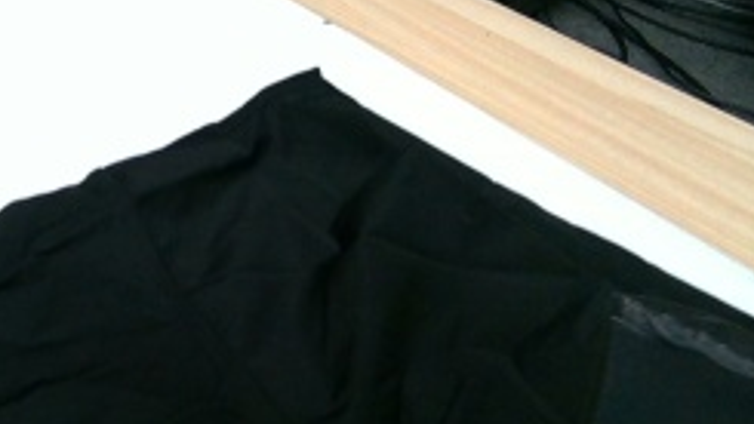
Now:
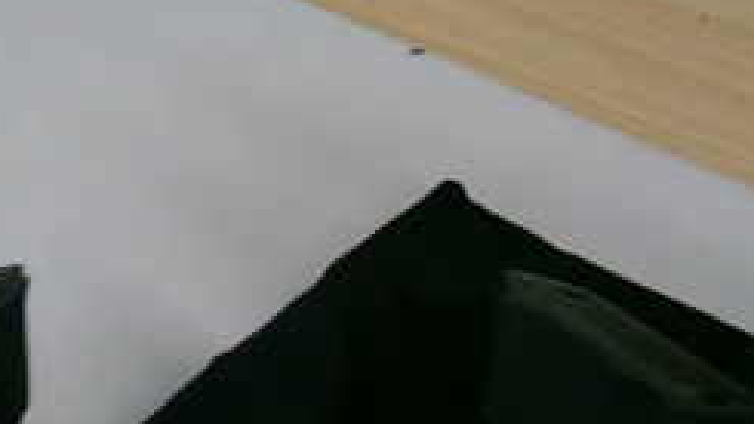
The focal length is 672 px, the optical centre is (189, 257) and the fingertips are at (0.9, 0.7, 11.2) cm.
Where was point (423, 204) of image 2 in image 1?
[292, 78]
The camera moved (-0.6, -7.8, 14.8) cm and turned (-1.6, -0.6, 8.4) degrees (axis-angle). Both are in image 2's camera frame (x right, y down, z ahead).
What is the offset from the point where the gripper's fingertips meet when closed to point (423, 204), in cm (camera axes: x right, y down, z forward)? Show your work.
Same point in image 1: (292, 78)
Lens distortion: small
Corrected for the turn = (292, 78) rotated by (1.6, 0.6, -8.4) degrees = (271, 44)
Shift in y = 44 - 204 = -160 px
Pixels from centre = 44 - 257 = -213 px
Depth = (focal length × move down - pixels from centre × move ahead) / shift = (672 × (-7.8) - (-213) × 14.8) / (-160) = (-5241.6 - (-3152.4)) / (-160) = -2089.2 / (-160) = 13.1 cm
Right of the camera = (x - centre x) × depth / focal length = (423 - 189) × 13.1 / 672 = 4.6 cm
Down from the camera = (y - centre y) × depth / focal length = (204 - 257) × 13.1 / 672 = -1.0 cm
Offset = (right, down, depth) - fingertips = (4.6, -1.0, 13.1) - (0.9, 0.7, 11.2) = (3.7, -1.7, 1.9) cm
Between the fingers? no
